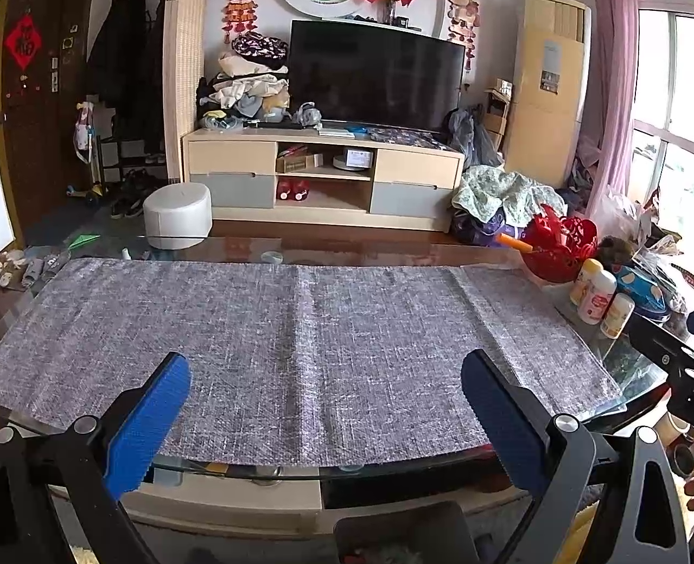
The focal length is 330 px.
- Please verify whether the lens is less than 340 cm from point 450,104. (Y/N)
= Y.
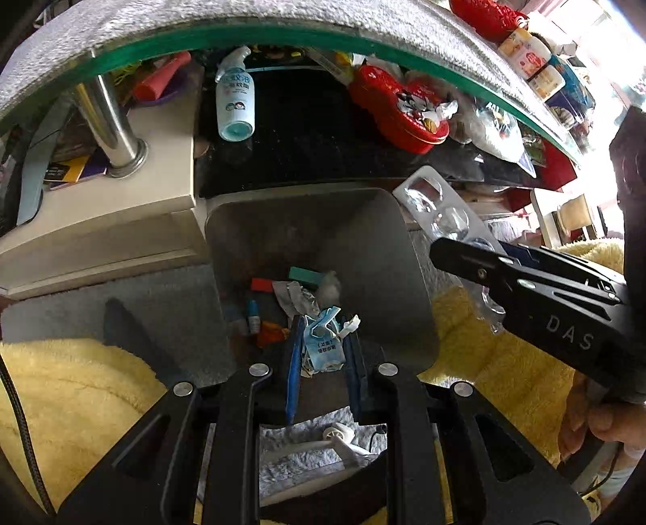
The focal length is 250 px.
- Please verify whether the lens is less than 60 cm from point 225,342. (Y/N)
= Y.
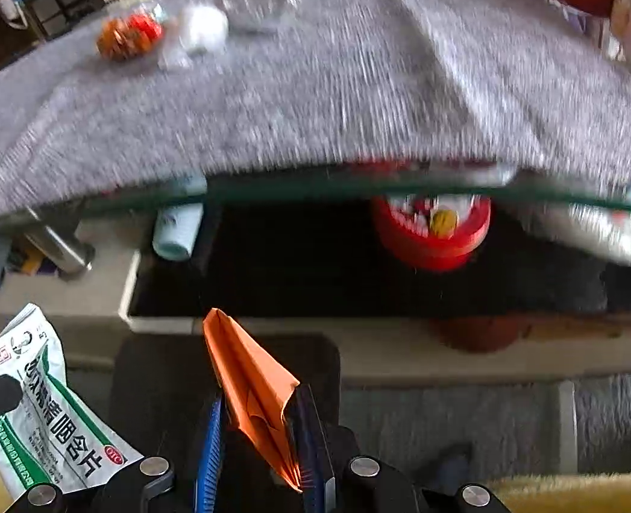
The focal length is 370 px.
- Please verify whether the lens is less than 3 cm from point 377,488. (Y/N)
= N.
